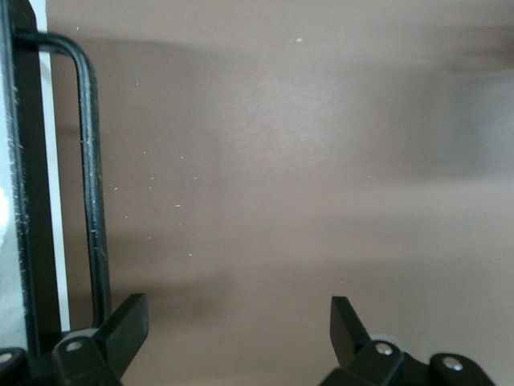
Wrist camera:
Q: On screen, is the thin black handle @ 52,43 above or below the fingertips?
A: Above.
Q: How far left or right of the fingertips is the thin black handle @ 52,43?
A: Left 11.5 cm.
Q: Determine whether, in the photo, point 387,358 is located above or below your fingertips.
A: Below.
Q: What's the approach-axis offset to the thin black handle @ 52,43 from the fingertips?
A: About 3.5 cm.
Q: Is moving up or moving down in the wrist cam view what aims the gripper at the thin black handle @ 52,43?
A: Up.
